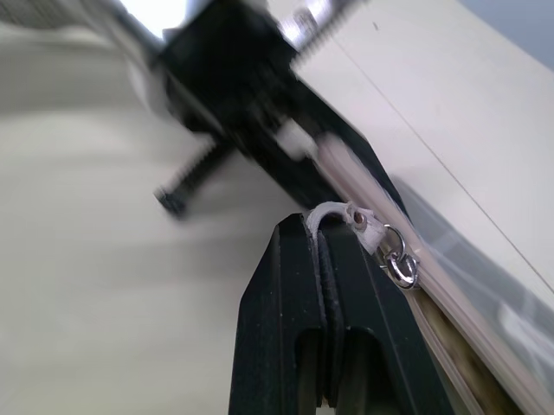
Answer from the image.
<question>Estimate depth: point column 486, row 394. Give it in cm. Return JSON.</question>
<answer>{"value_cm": 8.5}</answer>
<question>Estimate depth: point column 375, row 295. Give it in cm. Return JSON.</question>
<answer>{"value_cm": 6.3}</answer>
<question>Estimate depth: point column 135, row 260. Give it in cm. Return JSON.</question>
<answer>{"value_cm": 14.5}</answer>
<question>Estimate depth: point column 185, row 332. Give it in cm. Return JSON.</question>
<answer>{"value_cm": 13.1}</answer>
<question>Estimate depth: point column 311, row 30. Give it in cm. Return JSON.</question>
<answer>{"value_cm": 11.4}</answer>
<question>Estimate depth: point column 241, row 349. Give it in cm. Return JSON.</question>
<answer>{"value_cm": 5.8}</answer>
